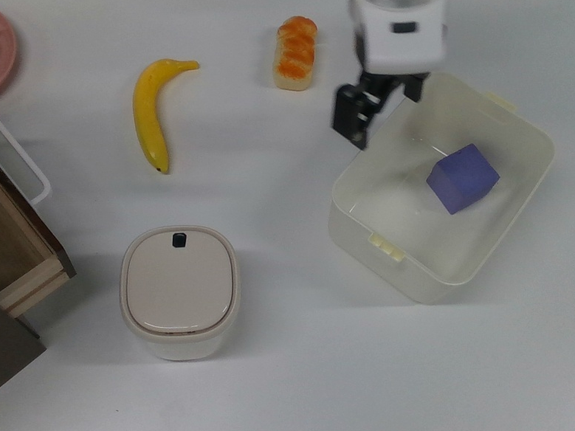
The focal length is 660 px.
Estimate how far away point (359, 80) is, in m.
0.658
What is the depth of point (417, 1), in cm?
54.5
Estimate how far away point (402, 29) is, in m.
0.547
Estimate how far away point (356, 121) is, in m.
0.669
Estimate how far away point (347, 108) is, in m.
0.652
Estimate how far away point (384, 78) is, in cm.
65.5
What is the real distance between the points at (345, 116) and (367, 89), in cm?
3.3
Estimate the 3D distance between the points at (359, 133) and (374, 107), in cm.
3.9
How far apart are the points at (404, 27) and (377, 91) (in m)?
0.121
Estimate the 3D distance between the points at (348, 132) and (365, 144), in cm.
5.4
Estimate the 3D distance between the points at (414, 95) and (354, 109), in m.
0.138
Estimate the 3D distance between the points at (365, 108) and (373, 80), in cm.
4.3
